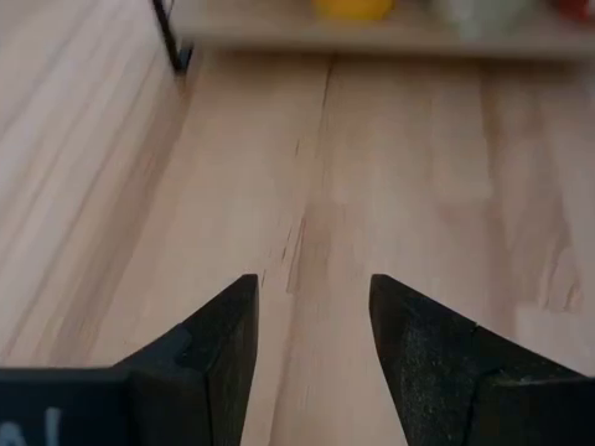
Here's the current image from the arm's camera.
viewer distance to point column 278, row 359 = 23.6cm
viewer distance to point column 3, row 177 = 30.0cm
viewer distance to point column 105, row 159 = 31.1cm
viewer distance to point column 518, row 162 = 31.9cm
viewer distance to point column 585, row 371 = 23.8cm
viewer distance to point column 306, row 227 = 28.4cm
